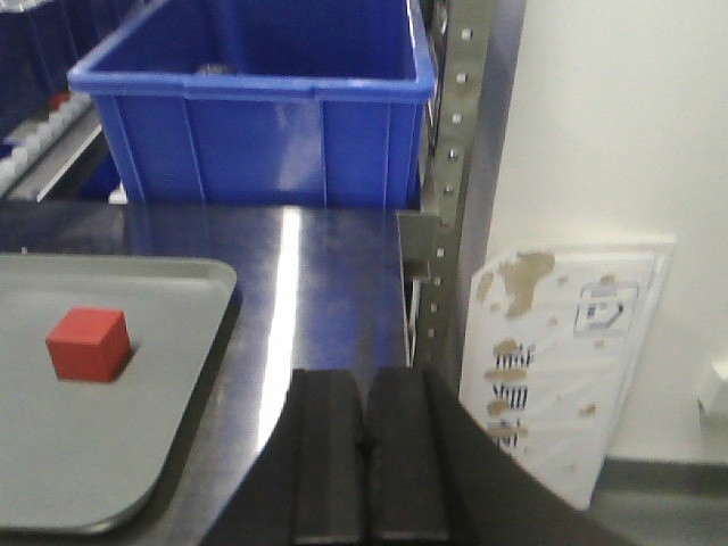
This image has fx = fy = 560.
### With respect to the picture, does the tray near (x=84, y=446) head down or up to reach the red block near (x=89, y=347)?
Up.

### Should the robot move its gripper left or right to line up with the red block near (x=89, y=347)?
Left.

### The gripper should line up with the tray near (x=84, y=446); which way should it move sideways?
Left.

